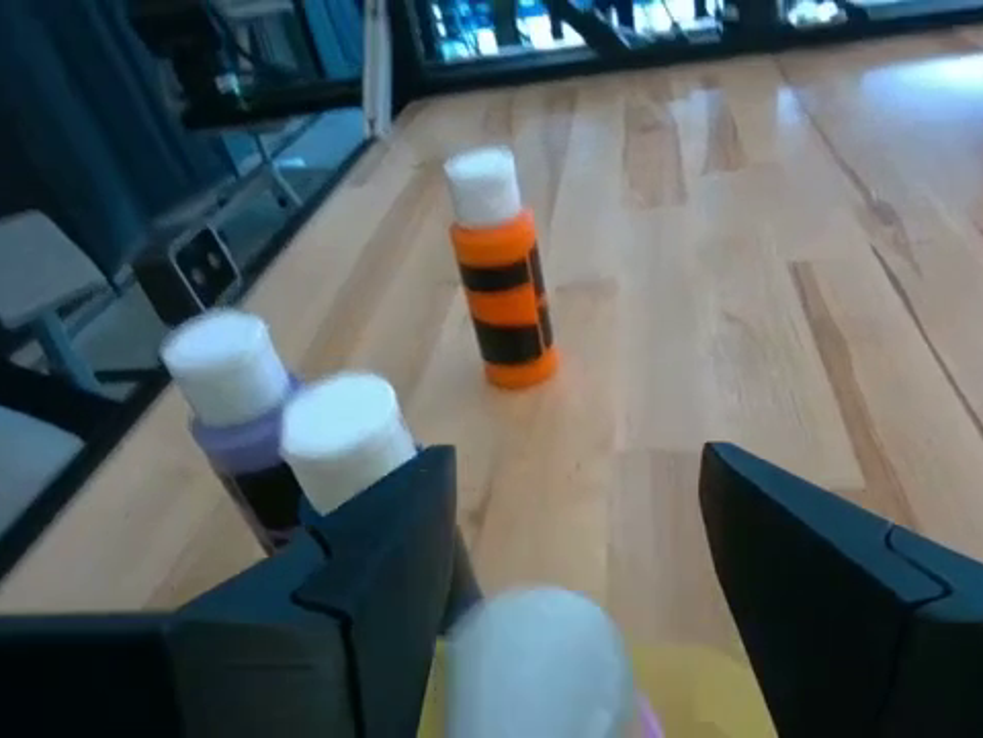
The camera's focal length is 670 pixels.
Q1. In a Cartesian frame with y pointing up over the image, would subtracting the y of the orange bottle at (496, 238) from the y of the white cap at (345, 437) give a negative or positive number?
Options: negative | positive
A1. negative

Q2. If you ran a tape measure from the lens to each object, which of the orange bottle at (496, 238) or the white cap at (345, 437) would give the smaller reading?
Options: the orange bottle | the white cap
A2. the white cap

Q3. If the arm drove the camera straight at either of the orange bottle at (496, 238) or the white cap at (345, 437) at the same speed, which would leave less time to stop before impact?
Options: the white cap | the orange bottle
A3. the white cap

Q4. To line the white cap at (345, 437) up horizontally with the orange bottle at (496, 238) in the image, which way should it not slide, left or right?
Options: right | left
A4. left

